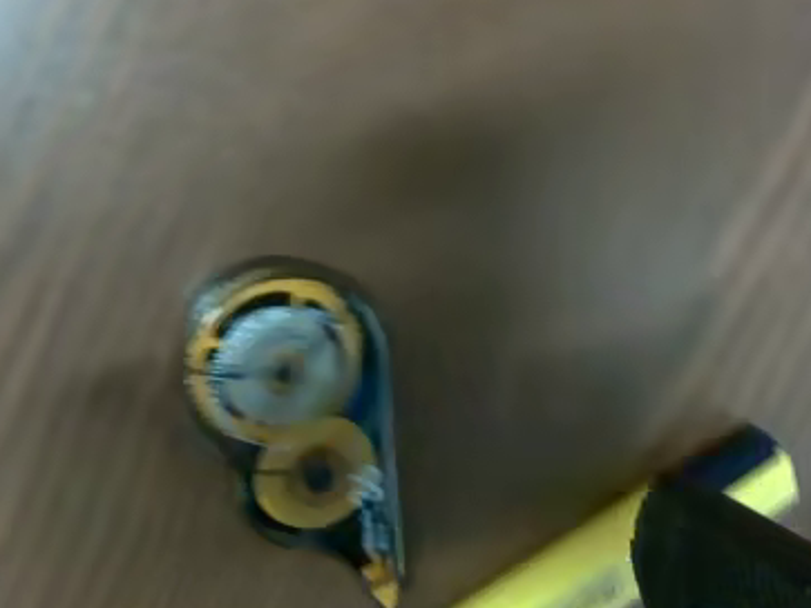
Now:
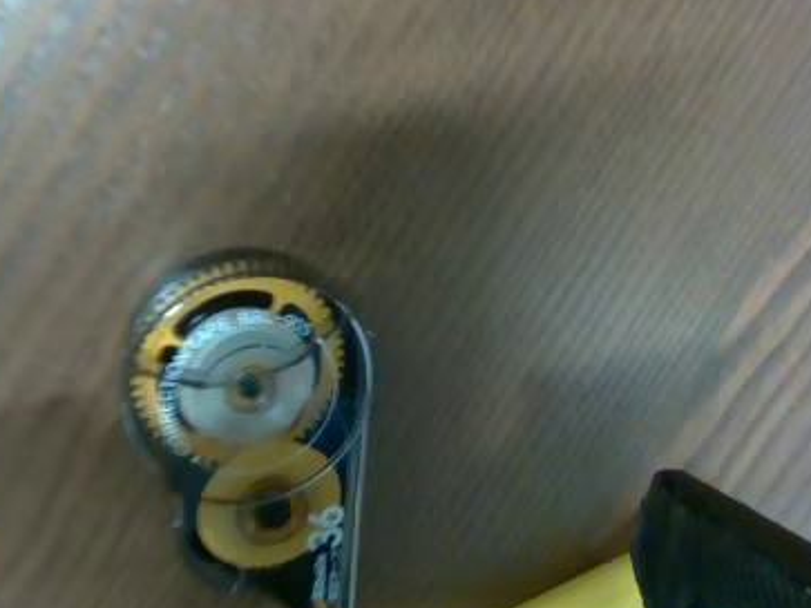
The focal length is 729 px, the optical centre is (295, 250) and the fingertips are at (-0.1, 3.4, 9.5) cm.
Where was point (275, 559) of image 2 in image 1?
[328, 518]
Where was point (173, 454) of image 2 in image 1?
[226, 437]
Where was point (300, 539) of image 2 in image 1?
[347, 499]
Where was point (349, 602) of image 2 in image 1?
[398, 551]
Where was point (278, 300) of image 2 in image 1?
[299, 297]
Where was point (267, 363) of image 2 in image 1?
[297, 351]
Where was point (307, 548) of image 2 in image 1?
[354, 506]
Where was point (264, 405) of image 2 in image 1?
[299, 387]
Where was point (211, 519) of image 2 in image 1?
[266, 489]
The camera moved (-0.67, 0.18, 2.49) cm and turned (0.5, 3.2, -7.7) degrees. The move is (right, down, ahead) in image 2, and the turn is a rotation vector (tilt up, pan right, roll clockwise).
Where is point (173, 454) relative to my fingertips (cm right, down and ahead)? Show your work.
In image 1: (226, 437)
Lens distortion: small, but the shift is too small to rely on once the turn is undone
Depth by eye ~ 14.1 cm
Right of the camera = (x - centre x) * depth / focal length = (173 - 295) * 14.1 / 729 = -2.4 cm
Down from the camera = (y - centre y) * depth / focal length = (454 - 250) * 14.1 / 729 = 3.9 cm
Offset = (right, down, depth) - fingertips = (-2.4, 3.9, 14.1) - (-0.1, 3.4, 9.5) = (-2.3, 0.5, 4.6) cm
Between the fingers? no
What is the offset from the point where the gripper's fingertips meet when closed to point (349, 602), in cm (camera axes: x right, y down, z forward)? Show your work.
In image 1: (398, 551)
Lens distortion: small
Corrected for the turn = (398, 551) rotated by (-0.5, -3.2, 7.7) degrees = (316, 565)
Shift in y = 565 - 602 = -37 px
Pixels from centre = 565 - 250 = 315 px
Depth = (focal length * move down - pixels from centre * move ahead) / shift = (729 * 0.18 - 315 * 2.49) / (-37) = (131.22 - 784.35) / (-37) = -653.13 / (-37) = 17.7 cm
Right of the camera = (x - centre x) * depth / focal length = (349 - 295) * 17.7 / 729 = 1.3 cm
Down from the camera = (y - centre y) * depth / focal length = (602 - 250) * 17.7 / 729 = 8.5 cm
Offset = (right, down, depth) - fingertips = (1.3, 8.5, 17.7) - (-0.1, 3.4, 9.5) = (1.4, 5.1, 8.2) cm
Between the fingers? no
